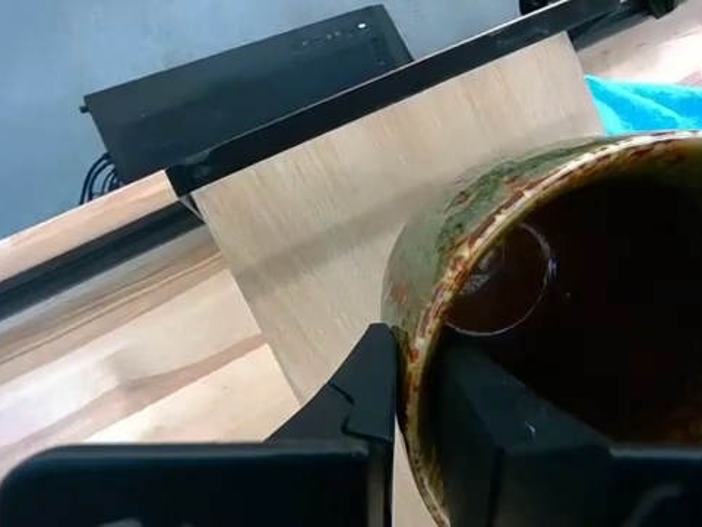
The spot at pixel (272,393) appears at a camera distance of 34.8 centimetres.
The spot at pixel (282,436) appears at a camera distance of 6.1 centimetres.
The spot at pixel (281,139) appears at a camera distance of 19.5 centimetres.
The spot at pixel (568,236) appears at a camera distance of 15.9 centimetres.
The spot at pixel (471,51) appears at a camera distance of 21.3 centimetres.
